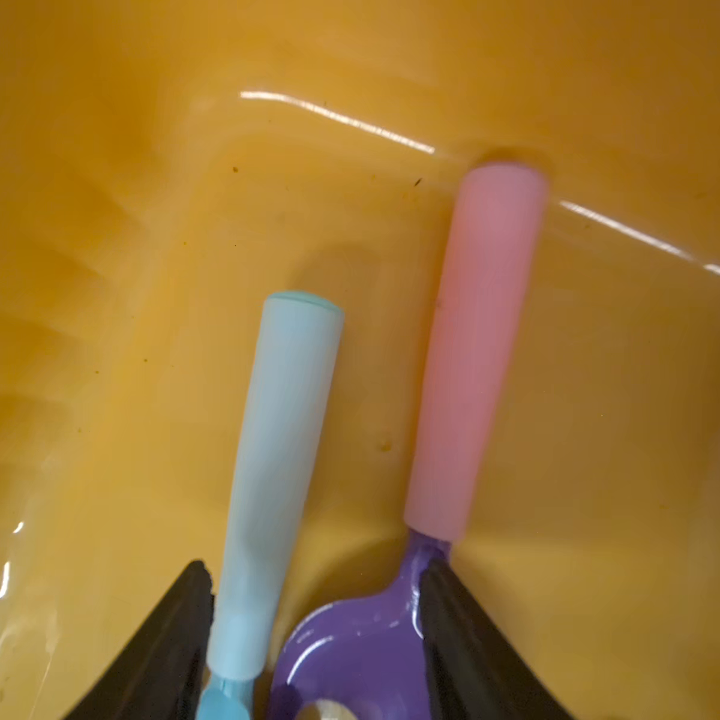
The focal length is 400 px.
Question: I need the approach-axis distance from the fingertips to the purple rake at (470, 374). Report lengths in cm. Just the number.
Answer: 3.3

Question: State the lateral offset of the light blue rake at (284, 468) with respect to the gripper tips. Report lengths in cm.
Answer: left: 1.0

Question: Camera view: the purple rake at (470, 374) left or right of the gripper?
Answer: right

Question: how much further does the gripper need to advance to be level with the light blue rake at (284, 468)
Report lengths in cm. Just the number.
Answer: 2.0

